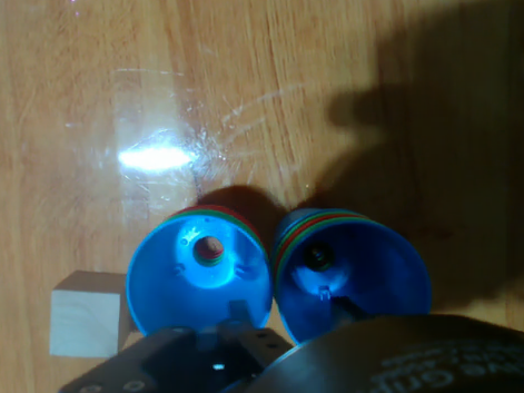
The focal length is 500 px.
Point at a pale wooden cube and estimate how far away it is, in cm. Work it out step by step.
Position in the image: (90, 316)
Endpoints: (91, 273), (91, 356)
Size in pixels = 356 - 273 = 83 px
Physical size ~ 6.2 cm
Distance from the camera = focal length * physical size / size in pixels = 500 * 6.2 / 83 = 37.3 cm
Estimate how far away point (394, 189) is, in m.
0.39
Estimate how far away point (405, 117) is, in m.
0.38
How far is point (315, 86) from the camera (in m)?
0.38
